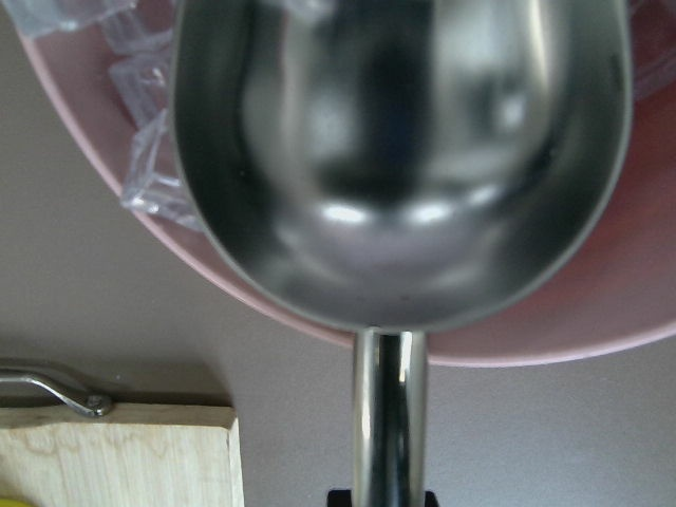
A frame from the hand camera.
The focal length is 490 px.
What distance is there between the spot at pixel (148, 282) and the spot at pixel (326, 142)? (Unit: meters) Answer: 0.143 meters
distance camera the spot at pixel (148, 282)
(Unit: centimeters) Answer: 22.2 centimeters
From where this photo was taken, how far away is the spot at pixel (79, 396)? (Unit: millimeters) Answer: 234 millimeters
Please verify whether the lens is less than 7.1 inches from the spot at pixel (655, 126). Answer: yes
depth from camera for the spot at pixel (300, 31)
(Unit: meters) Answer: 0.111 meters
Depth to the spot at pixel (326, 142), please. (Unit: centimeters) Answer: 11.4 centimeters
